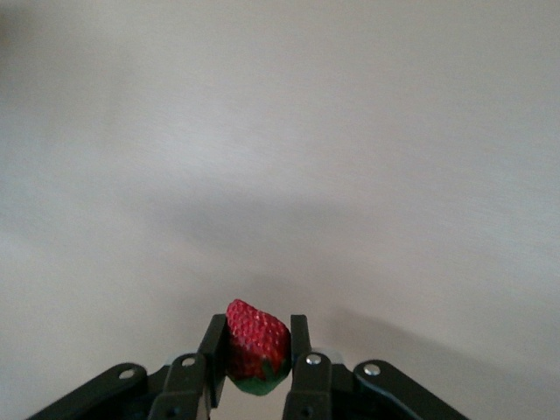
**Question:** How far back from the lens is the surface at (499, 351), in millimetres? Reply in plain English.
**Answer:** Looking through the camera, the surface at (499, 351) is about 193 millimetres away.

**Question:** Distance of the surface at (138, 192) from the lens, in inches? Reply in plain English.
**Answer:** The estimated depth of the surface at (138, 192) from the camera is 11 inches.

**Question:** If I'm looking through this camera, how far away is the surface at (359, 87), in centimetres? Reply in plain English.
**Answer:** The camera sees the surface at (359, 87) at a depth of 23 centimetres.

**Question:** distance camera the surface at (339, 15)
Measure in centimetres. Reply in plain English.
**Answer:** The surface at (339, 15) sits 23 centimetres from the camera.

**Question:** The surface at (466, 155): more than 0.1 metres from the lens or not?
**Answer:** yes

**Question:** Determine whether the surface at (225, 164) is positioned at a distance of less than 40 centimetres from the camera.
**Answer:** yes

